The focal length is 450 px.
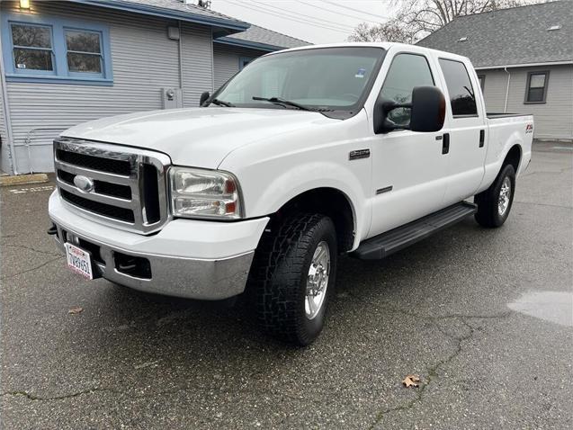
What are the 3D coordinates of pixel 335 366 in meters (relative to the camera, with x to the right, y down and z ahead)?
(0.31, 0.94, 2.79)

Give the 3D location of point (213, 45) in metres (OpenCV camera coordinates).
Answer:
(-2.27, -5.29, 13.94)

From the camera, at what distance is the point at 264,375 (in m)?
2.69

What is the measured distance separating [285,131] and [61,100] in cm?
956

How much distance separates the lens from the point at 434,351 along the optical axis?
298 centimetres

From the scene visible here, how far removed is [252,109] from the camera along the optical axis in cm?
346

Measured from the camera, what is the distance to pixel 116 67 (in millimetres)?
11144

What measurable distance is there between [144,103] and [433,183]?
9741 mm

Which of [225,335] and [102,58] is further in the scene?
[102,58]

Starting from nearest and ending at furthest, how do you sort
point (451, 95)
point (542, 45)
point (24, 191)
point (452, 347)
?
point (452, 347)
point (451, 95)
point (24, 191)
point (542, 45)

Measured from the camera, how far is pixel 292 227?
2.77 metres

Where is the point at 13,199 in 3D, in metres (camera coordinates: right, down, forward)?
(-4.61, -0.27, 7.56)

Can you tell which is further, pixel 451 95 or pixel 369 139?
pixel 451 95

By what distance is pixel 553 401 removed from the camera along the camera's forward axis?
249 cm

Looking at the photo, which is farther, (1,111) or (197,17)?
(197,17)

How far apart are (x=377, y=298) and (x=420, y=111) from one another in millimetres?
1601

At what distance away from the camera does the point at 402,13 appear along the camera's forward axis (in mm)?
37447

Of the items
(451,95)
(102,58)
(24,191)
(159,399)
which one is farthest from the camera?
(102,58)

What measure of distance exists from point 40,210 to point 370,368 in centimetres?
589

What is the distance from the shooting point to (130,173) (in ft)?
7.91

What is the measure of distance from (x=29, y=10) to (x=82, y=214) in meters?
9.04

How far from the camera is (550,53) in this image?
20590 mm

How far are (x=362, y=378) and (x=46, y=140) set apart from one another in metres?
9.95
